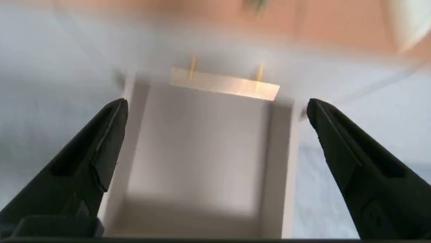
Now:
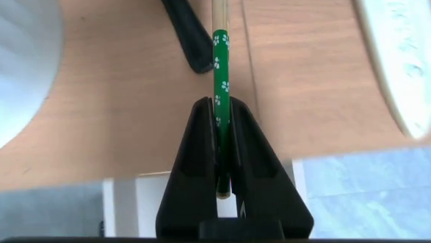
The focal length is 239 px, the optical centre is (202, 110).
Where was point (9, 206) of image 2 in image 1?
[5, 134]
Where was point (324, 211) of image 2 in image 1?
[300, 217]
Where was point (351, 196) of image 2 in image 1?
[328, 209]
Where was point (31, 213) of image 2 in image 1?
[24, 146]
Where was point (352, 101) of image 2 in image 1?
[370, 25]
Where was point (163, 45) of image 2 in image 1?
out of view
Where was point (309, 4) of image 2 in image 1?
out of view
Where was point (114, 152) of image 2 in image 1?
[186, 11]
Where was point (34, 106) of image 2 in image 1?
out of view
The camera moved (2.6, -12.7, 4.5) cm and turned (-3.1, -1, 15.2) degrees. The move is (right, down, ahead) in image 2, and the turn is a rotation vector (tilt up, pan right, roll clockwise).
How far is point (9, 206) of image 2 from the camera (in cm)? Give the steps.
Match in image 1: (5, 134)
Lens distortion: small
Without the rotation = (5, 134) rotated by (3.1, 1, -15.2) degrees = (25, 170)
Parallax in y = 170 - 206 = -36 px
Pixels from centre = 170 - 110 = 60 px
Depth = (focal length * move down - pixels from centre * move ahead) / parallax = (239 * (-12.7) - 60 * 4.5) / (-36) = (-3035.3 - 270) / (-36) = -3305.3 / (-36) = 91.8 cm
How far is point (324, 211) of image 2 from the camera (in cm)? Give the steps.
Match in image 1: (300, 217)
Lens distortion: small
Without the rotation = (300, 217) rotated by (3.1, 1, -15.2) degrees = (326, 173)
Parallax in y = 173 - 211 = -38 px
Pixels from centre = 173 - 110 = 63 px
Depth = (focal length * move down - pixels from centre * move ahead) / parallax = (239 * (-12.7) - 63 * 4.5) / (-38) = (-3035.3 - 283.5) / (-38) = -3318.8 / (-38) = 87.3 cm
